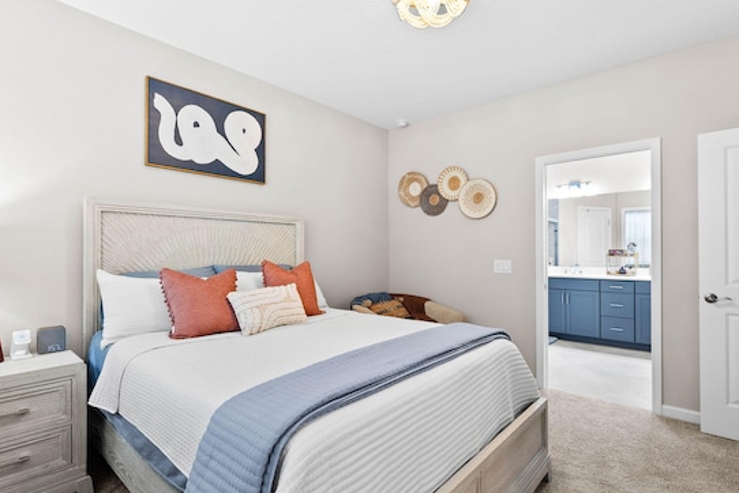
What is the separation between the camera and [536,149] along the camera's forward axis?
333cm

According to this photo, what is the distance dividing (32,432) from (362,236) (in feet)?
9.46

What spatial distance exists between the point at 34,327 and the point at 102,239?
1.88 ft

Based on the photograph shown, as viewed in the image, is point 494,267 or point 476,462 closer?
point 476,462

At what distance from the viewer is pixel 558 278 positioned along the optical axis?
506 cm

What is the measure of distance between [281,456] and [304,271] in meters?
1.87

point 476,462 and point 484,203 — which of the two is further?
point 484,203

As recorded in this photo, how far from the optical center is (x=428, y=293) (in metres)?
4.03

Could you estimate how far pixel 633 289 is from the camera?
4.41 meters

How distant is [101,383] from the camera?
1.84 metres

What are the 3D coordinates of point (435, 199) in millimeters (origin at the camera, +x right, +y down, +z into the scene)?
(675, -473, 3945)

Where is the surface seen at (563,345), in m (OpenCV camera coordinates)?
(2.46, 1.25, 4.84)

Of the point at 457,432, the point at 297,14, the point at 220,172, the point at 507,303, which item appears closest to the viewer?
the point at 457,432

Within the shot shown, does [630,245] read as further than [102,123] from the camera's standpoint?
Yes

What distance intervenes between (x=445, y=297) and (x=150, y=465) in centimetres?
289

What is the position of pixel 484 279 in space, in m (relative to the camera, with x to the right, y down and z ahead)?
(1.09, 0.32, 3.64)

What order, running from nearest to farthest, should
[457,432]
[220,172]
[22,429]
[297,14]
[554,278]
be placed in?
[457,432]
[22,429]
[297,14]
[220,172]
[554,278]

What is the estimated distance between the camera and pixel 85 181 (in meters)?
2.36

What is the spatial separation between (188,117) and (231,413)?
2.32 metres

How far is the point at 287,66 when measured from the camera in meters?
2.96

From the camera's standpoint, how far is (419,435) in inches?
49.6

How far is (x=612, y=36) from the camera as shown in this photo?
250cm

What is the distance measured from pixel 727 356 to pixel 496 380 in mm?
1772
